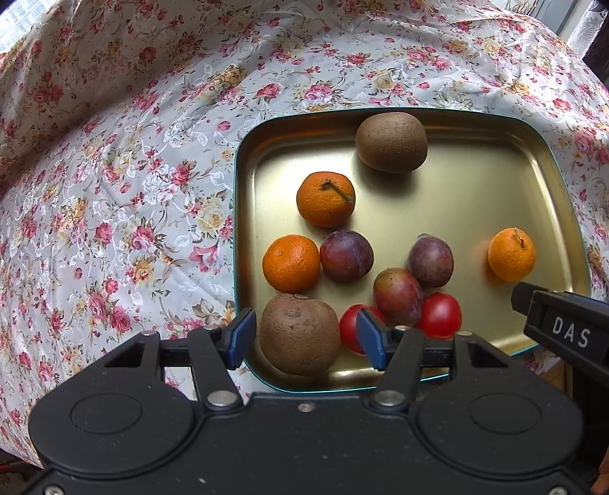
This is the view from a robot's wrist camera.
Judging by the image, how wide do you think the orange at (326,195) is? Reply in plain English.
Just about 1.7 inches.
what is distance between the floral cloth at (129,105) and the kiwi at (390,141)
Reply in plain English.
They're about 12.8 inches apart.
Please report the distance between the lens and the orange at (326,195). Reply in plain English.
Roughly 7.7 inches from the viewpoint.
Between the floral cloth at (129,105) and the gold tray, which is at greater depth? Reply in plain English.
The more distant is the floral cloth.
